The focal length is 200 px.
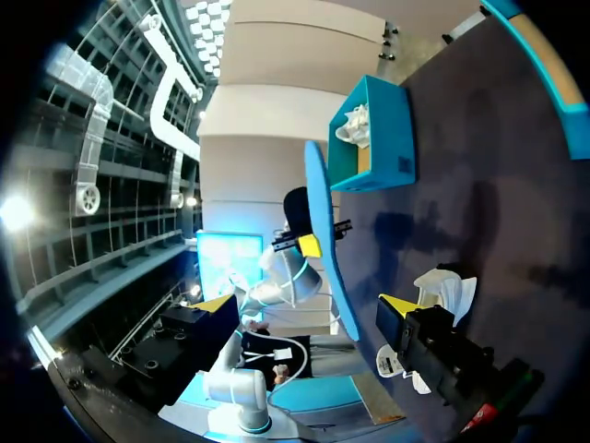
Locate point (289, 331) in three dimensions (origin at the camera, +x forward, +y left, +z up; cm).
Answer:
(225.4, 23.3, -135.6)

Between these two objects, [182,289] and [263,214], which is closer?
[263,214]

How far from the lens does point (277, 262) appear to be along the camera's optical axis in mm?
465

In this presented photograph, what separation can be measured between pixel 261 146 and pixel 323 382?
2.964 meters

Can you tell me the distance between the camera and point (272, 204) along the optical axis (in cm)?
200.7

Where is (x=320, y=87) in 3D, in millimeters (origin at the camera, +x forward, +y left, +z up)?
(1755, -139, 1558)

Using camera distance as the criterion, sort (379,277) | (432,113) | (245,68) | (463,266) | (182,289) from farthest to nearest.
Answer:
(182,289)
(245,68)
(379,277)
(432,113)
(463,266)

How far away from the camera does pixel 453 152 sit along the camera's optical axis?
30.5 cm

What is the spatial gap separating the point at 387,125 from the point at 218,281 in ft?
6.235

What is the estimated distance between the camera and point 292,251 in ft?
1.544

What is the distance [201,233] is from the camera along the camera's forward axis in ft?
5.233

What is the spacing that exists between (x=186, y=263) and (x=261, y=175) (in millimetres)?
5967

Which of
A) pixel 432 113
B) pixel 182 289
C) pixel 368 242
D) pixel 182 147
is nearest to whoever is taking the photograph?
pixel 432 113

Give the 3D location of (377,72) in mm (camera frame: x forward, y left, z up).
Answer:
(1772, -887, 1970)

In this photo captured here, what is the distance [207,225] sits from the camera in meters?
1.922

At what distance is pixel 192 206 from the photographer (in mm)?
5885

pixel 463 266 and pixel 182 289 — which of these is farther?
pixel 182 289

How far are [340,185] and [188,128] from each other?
6577mm

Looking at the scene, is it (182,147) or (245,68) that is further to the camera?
(182,147)

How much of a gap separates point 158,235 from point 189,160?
2764 millimetres

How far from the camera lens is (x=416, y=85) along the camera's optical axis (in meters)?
0.373

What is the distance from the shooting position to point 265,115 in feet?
5.199

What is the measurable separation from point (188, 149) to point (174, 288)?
15.113 feet
